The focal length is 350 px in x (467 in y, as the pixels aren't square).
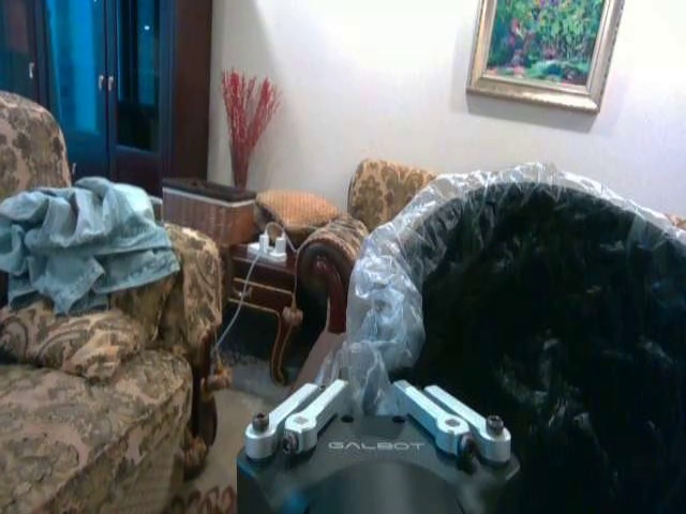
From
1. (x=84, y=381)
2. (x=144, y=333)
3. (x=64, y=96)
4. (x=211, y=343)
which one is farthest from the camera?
(x=64, y=96)

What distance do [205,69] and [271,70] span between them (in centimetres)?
47.3

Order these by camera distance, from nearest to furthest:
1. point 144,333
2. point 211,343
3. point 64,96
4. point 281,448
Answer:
1. point 281,448
2. point 144,333
3. point 211,343
4. point 64,96

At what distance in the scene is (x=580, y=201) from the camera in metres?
0.219

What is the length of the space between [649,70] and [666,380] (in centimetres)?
262.3

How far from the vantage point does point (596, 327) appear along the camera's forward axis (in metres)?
0.232

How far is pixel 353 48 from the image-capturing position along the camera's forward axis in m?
2.341

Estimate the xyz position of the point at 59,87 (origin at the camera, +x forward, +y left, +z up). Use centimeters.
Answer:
(231.3, 192.9, 86.0)

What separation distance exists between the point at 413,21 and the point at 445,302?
2376 millimetres

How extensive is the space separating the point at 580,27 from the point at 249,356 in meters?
2.443

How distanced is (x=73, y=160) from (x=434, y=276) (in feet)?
9.617

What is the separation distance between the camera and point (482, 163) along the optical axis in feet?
7.497

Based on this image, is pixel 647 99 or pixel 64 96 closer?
pixel 647 99

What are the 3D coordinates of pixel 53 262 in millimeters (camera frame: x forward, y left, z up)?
(967, 826, -9)

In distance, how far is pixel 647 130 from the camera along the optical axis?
211.6cm

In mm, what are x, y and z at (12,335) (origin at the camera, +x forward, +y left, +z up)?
(906, 879, -152)

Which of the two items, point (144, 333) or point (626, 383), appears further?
point (144, 333)

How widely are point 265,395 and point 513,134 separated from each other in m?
1.942

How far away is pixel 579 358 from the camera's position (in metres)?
0.241

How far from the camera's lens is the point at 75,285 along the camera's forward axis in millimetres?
961

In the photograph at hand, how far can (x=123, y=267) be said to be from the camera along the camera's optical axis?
3.408 ft

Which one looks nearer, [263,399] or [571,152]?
[263,399]

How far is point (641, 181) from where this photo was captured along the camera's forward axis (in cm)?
216.0
